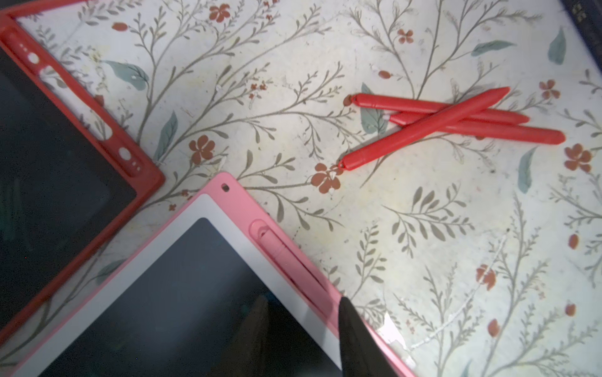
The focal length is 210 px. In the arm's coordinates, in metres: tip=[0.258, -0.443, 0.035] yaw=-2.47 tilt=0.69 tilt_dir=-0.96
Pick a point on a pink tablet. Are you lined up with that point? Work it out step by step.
Pink tablet: at (157, 322)
Going straight down, the gripper lands at: (299, 299)
Offset right in the picture ~ -0.070 m
Offset up in the picture ~ -0.009 m
Picture right, in the arm's axes = (cos(yaw), sin(yaw)) = (cos(-2.47), sin(-2.47)) = (-0.783, -0.622)
Picture up, in the arm's axes = (-sin(yaw), cos(yaw)) = (0.622, -0.783)
Move = offset right * picture right + offset up * picture up = -0.070 * (-0.783, -0.622) + (-0.009) * (0.622, -0.783) = (0.049, 0.051) m
Goal = tip + move = (0.258, -0.443) + (0.049, 0.051) = (0.307, -0.392) m
Length of the move = sqrt(0.049**2 + 0.051**2) = 0.071 m
Lined up (within 0.02 m)? 0.071 >= 0.02, so no
